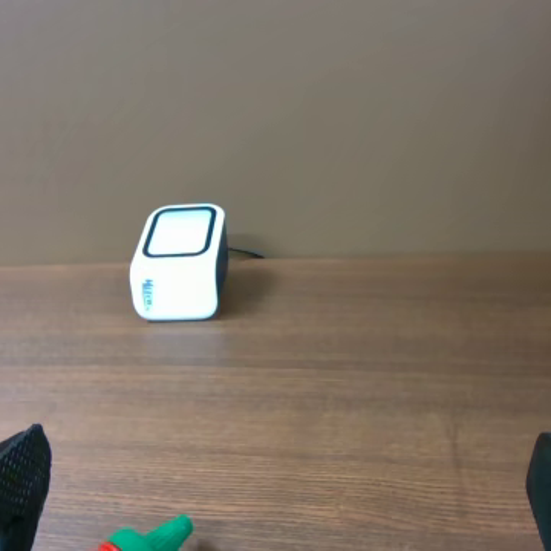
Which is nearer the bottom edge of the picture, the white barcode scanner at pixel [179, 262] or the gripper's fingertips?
The gripper's fingertips are closer to the bottom edge than the white barcode scanner at pixel [179, 262].

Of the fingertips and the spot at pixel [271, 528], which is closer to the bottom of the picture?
The spot at pixel [271, 528] is nearer the bottom of the picture than the fingertips.

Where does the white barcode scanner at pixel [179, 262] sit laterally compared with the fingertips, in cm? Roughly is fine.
11 centimeters to the left.

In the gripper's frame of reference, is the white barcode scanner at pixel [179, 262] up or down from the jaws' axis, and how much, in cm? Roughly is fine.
It's 13 centimeters down in the gripper's frame.

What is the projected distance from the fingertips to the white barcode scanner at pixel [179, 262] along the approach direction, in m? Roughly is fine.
I'd say 0.39 meters.

